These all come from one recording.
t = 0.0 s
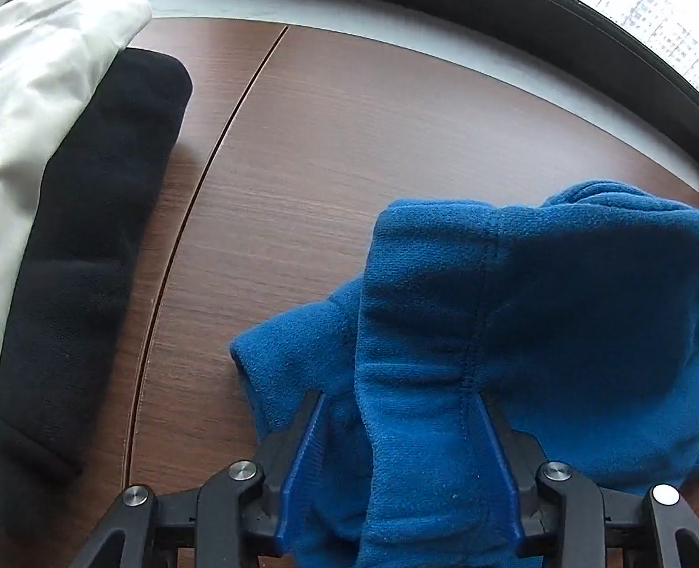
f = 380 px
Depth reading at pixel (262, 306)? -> 14.8 cm
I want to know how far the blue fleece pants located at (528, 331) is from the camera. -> 10.2 cm
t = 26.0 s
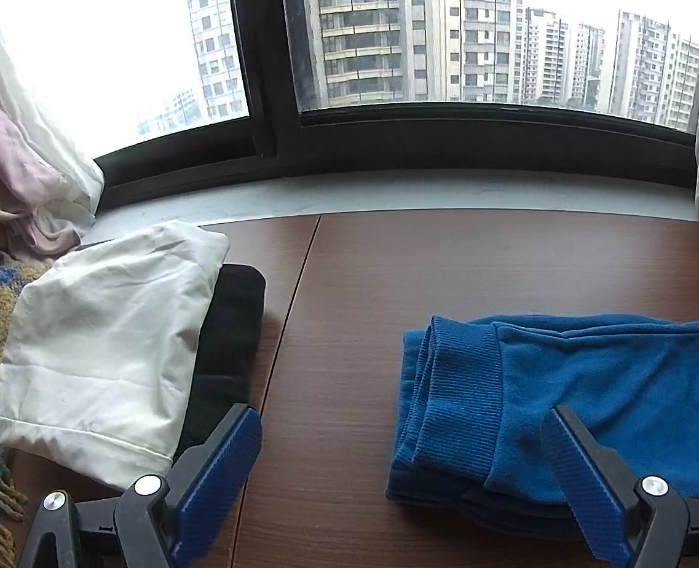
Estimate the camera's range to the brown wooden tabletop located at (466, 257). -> 36.4 cm
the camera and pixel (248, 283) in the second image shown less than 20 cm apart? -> no
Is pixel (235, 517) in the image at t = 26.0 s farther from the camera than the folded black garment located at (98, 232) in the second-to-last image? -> yes
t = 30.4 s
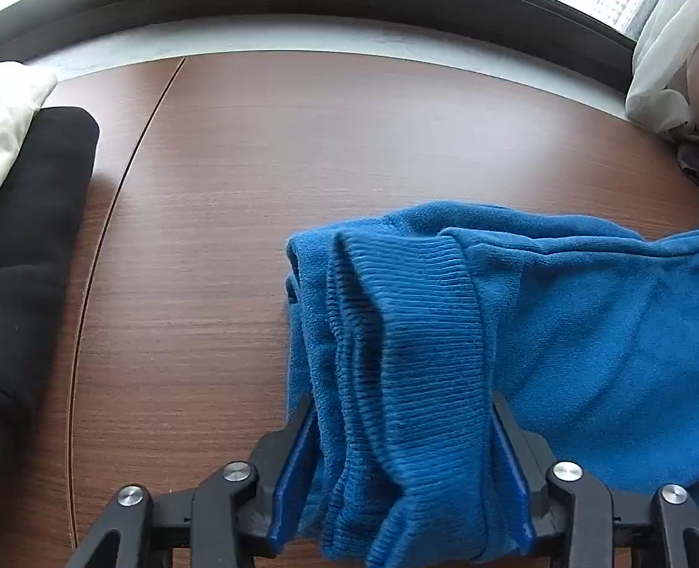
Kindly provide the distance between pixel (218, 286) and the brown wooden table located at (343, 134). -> 14.1 cm
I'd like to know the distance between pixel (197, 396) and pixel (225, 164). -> 14.4 cm
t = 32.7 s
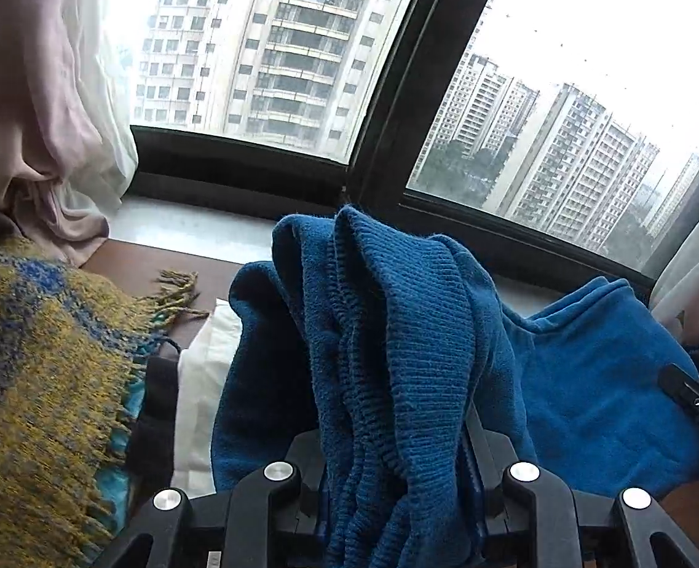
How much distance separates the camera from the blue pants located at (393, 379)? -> 7.1 cm
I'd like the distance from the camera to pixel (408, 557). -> 6.1 cm
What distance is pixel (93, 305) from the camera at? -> 30.9 cm
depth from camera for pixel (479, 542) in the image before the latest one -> 8.5 cm
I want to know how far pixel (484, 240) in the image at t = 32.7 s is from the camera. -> 60.4 cm
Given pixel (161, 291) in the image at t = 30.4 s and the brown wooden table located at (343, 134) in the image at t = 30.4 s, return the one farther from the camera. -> the brown wooden table located at (343, 134) in the image at t = 30.4 s
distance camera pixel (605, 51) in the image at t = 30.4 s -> 39.2 cm
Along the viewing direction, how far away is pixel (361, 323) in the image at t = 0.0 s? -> 11.1 cm
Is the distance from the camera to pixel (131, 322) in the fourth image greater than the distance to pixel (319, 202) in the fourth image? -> no
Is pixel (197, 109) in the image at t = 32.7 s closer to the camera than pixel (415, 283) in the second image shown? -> no
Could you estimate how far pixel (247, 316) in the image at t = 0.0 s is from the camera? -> 14.5 cm
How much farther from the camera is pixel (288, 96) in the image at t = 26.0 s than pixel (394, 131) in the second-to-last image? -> 21.5 cm
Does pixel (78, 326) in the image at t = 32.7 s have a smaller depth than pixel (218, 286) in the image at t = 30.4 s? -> no
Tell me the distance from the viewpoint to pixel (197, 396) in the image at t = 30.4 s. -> 15.2 cm
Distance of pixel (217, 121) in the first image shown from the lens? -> 19.1 cm
